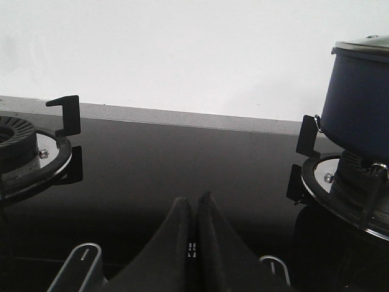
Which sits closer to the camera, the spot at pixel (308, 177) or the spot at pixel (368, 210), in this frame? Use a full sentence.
Of the spot at pixel (368, 210) and the spot at pixel (308, 177), the one nearer the lens is the spot at pixel (368, 210).
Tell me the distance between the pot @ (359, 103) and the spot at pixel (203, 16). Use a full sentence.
distance from the pot @ (359, 103) to the spot at pixel (203, 16) is roughly 321 millimetres
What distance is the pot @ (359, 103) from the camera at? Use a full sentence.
The distance between the lens and the pot @ (359, 103) is 252 millimetres.
